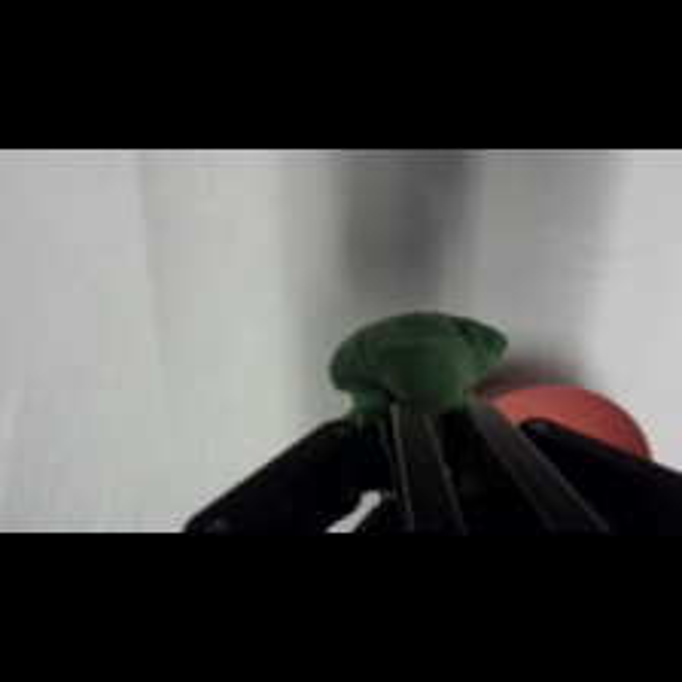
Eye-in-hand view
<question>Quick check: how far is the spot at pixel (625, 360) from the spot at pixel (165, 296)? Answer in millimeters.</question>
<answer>Straight line: 421 millimeters.</answer>
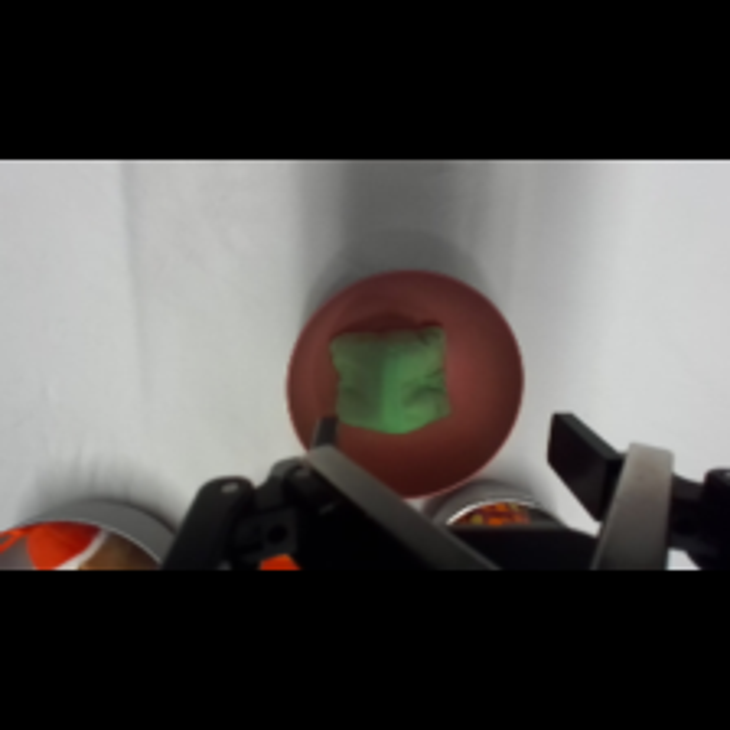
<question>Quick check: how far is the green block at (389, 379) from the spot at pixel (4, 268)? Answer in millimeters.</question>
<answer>Straight line: 321 millimeters.</answer>
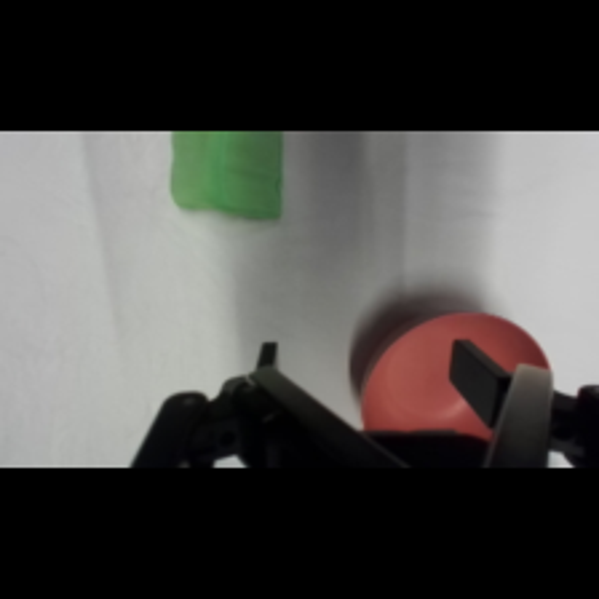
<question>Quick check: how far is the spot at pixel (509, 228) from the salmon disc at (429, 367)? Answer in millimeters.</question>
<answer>Straight line: 161 millimeters.</answer>
